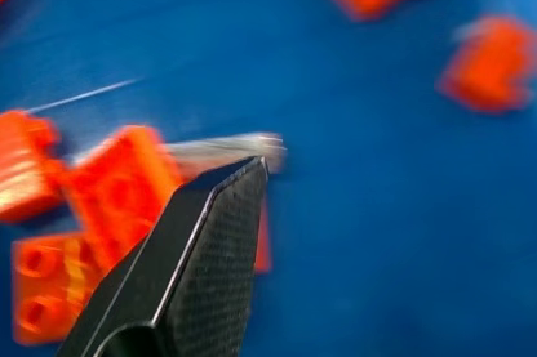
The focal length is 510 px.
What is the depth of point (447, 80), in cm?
18.7
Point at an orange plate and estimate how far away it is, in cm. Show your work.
Position in the image: (120, 190)
Edge pixels: (85, 226), (163, 151)
Span in pixels = sqrt((163 - 85)^2 + (226 - 151)^2) = 108 px
True span: about 3.0 cm
Depth = focal length * true span / span in pixels = 510 * 3.0 / 108 = 14.2 cm
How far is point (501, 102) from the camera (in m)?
0.183
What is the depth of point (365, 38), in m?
0.189
